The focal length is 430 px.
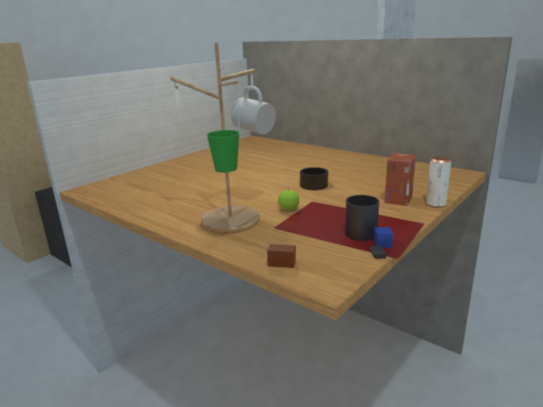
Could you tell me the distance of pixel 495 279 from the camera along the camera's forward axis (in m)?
2.219

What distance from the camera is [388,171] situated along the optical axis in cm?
119.8

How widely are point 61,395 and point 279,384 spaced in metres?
0.816

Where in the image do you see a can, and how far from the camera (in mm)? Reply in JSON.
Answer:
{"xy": [438, 181], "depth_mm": 1162}

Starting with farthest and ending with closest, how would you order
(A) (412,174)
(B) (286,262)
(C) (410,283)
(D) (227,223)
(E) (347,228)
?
(C) (410,283), (A) (412,174), (D) (227,223), (E) (347,228), (B) (286,262)

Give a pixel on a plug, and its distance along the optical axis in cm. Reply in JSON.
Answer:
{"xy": [378, 252], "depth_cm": 95.1}

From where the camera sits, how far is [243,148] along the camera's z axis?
6.106 ft

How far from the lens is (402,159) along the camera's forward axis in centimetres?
118.6

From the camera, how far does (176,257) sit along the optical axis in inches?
74.32

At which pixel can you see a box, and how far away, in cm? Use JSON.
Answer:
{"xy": [400, 179], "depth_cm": 119.1}

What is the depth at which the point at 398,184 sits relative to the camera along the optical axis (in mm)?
1199

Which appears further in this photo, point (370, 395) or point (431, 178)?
point (370, 395)

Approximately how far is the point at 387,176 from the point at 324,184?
0.221 m

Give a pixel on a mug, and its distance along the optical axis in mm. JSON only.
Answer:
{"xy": [361, 217], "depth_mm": 1001}

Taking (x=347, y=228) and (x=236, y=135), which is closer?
(x=236, y=135)

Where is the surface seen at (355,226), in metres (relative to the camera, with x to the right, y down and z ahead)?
(0.197, 0.053, 1.016)

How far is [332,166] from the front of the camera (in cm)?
157.8

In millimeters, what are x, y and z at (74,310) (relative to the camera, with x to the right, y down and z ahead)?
(-964, 523, 2112)

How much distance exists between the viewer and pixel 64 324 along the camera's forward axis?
79.16 inches

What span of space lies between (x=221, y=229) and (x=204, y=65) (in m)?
0.954

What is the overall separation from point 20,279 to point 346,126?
1.962 m
